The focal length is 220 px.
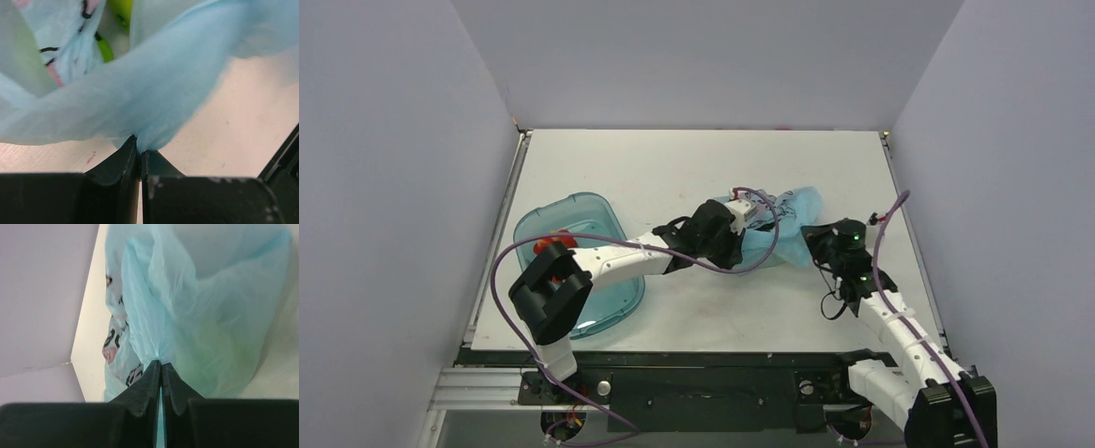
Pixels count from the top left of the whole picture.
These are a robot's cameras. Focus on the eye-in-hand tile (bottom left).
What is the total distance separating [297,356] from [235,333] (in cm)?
6.2

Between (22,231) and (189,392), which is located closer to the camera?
(189,392)

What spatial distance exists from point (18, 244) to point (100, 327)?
0.272 metres

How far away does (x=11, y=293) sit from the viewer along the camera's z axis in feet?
1.998

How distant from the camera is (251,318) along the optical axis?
219 mm

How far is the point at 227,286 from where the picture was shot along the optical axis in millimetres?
217

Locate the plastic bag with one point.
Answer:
(194, 328)

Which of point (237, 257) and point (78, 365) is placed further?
point (78, 365)

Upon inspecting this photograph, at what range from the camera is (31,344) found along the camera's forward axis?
820mm

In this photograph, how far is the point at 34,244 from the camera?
526mm

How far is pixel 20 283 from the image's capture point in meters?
0.597

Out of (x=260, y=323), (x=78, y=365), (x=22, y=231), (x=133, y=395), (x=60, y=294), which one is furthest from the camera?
(x=78, y=365)

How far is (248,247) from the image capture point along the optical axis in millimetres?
221

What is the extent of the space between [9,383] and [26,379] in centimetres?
5.6

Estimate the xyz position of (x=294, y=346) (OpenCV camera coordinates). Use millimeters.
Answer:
(141, 10, 198)

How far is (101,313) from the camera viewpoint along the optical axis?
0.604 m

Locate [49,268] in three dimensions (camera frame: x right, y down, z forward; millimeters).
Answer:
(-264, -182, 595)

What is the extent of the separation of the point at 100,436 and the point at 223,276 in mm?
220
